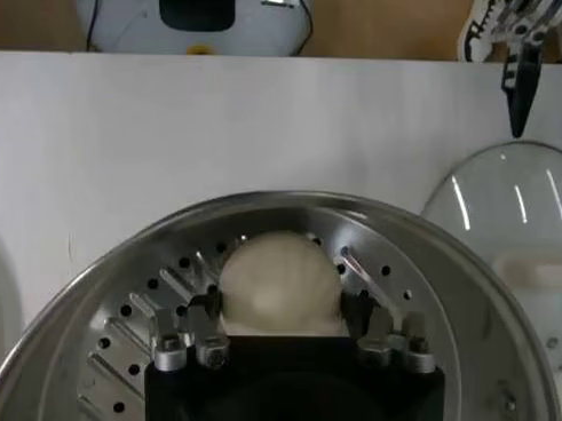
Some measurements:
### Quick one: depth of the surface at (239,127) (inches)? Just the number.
15.1

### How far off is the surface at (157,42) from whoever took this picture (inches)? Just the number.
33.6

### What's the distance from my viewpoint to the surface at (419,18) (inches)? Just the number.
46.1

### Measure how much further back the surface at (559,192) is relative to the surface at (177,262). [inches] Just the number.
9.1

